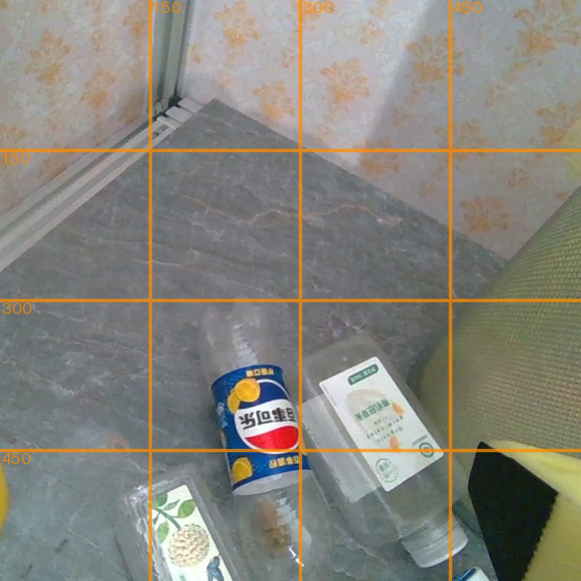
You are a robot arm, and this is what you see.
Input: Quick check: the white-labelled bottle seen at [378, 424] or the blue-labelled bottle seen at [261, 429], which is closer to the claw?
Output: the blue-labelled bottle
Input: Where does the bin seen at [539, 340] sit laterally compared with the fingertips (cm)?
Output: 18.3 cm right
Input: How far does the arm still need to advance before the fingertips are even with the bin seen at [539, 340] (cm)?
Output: 17.8 cm
